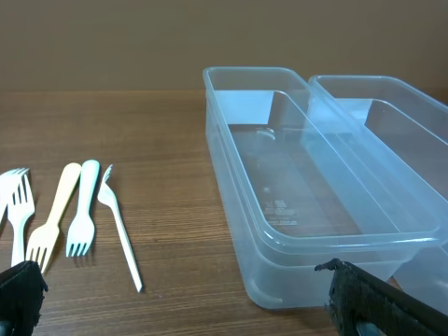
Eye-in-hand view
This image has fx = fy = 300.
### For the white plastic fork at pixel (7,180) to be kept by the crop, which half of the frame should be trimmed off, left or right?
[A] right
[B] left
A

### Would you disagree or agree with calling it a mistake to say the white plastic fork at pixel (7,180) is right of the gripper from the camera's view?
[A] agree
[B] disagree
A

